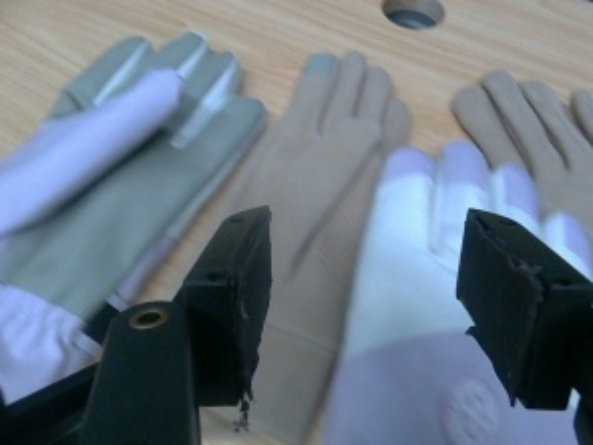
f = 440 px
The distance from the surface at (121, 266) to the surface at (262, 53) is 18.4 cm.
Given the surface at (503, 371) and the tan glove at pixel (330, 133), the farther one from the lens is the tan glove at pixel (330, 133).
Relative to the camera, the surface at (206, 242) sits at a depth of 23.4 cm.
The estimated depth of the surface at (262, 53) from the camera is 31.0 cm.
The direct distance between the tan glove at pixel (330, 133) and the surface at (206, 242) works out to 9.0 cm.
